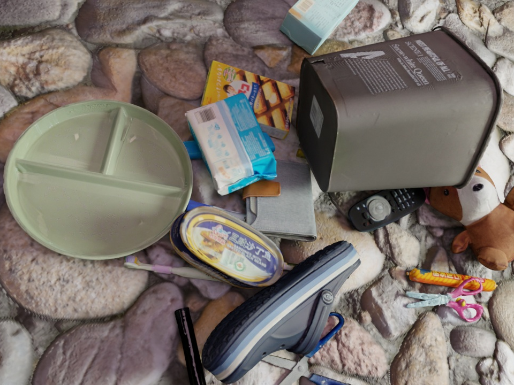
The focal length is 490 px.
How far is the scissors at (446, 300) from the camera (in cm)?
74.7
